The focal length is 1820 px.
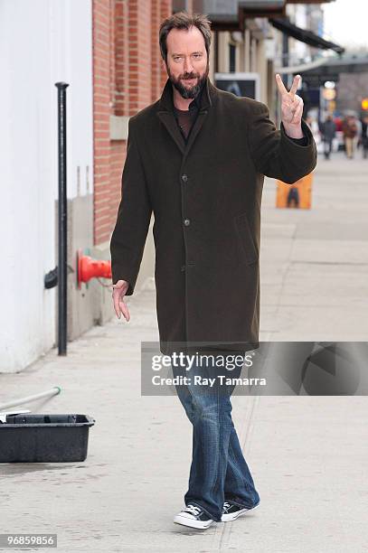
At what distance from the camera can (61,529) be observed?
7.53 meters

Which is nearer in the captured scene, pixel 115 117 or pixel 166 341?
pixel 166 341

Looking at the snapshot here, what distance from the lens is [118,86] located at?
64.7 feet

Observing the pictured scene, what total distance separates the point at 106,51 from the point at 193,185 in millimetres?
9535

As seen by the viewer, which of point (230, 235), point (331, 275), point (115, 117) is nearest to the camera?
point (230, 235)

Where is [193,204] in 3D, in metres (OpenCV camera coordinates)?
(0.04, -0.28, 7.18)

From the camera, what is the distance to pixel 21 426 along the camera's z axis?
877cm

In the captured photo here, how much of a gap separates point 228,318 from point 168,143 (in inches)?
29.2

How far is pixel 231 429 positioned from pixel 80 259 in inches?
286

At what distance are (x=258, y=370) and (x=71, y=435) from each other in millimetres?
3775

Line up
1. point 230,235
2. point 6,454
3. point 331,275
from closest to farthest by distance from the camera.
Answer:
point 230,235, point 6,454, point 331,275

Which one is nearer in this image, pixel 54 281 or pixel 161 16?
pixel 54 281

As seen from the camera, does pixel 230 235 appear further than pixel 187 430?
No

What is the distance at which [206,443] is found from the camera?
7.25m

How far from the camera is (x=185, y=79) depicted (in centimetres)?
706

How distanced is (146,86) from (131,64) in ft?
3.73

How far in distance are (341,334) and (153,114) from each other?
7.96 meters

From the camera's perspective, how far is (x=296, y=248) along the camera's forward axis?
25.9 meters

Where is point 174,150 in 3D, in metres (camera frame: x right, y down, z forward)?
(-0.04, -0.50, 7.26)

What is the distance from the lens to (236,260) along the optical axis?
23.6 ft

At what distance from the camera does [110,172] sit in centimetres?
1834

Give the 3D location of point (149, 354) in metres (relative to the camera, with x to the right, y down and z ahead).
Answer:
(-0.26, 0.58, 13.59)

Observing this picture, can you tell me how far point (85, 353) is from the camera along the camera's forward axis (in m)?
13.7
